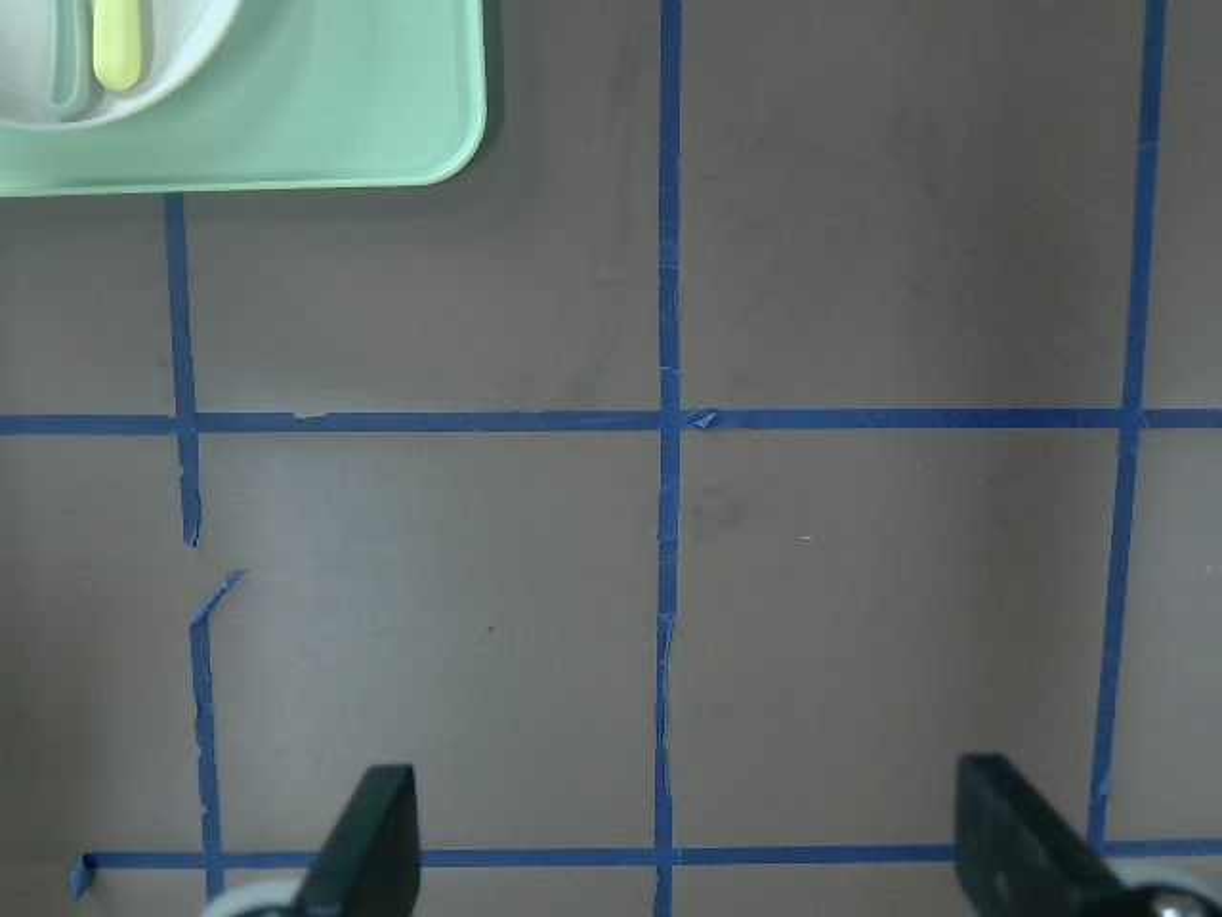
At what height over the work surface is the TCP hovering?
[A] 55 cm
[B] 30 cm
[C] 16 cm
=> B
